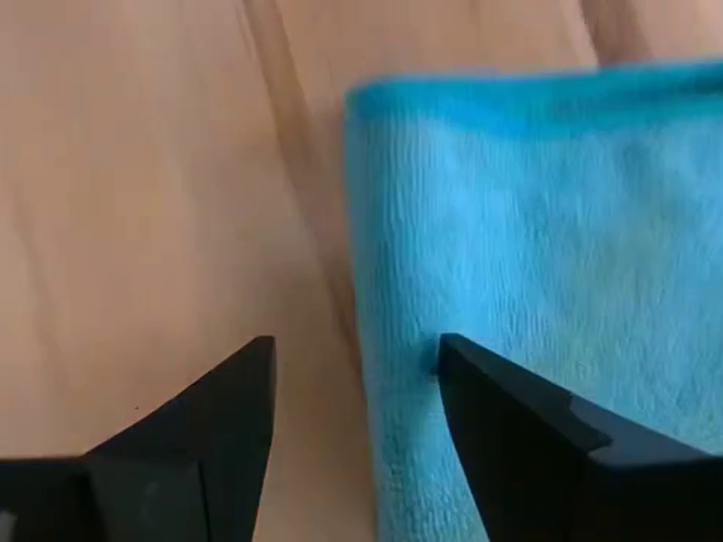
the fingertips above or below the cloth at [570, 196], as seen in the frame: below
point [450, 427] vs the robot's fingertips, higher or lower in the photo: lower
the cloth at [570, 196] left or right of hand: right
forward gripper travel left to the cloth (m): 0.037
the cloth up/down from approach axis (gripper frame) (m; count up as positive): 0.029
